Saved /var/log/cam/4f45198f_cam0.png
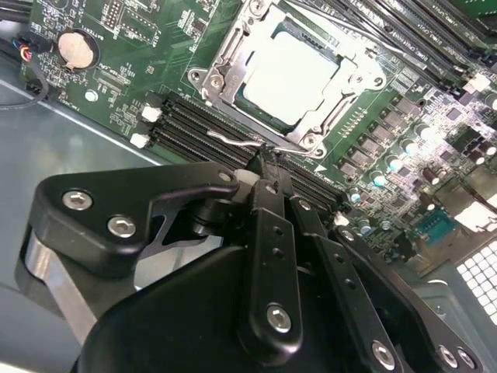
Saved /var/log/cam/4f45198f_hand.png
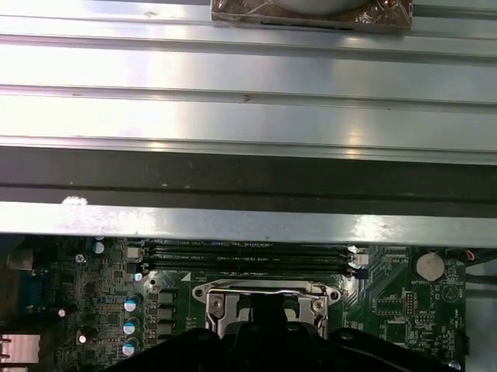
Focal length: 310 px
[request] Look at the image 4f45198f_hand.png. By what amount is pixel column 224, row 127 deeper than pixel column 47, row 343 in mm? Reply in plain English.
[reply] I'd say 57 millimetres.
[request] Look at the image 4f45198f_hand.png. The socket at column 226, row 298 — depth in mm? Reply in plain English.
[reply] Roughly 207 millimetres.
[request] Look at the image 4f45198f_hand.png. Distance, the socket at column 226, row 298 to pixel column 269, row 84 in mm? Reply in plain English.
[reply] About 166 millimetres apart.
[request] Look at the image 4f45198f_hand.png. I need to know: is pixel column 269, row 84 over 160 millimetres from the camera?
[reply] Yes
